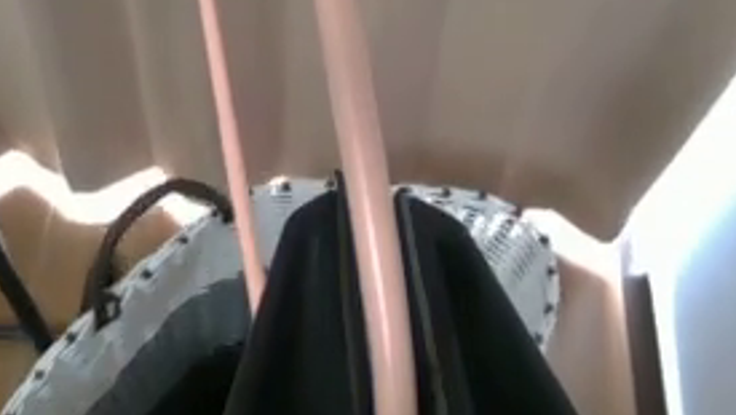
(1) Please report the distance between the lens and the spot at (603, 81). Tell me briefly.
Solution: I'd estimate 1.009 m.
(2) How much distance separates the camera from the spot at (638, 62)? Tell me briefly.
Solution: I'd estimate 0.987 m.
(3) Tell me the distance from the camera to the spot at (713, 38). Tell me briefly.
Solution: The depth is 0.950 m.
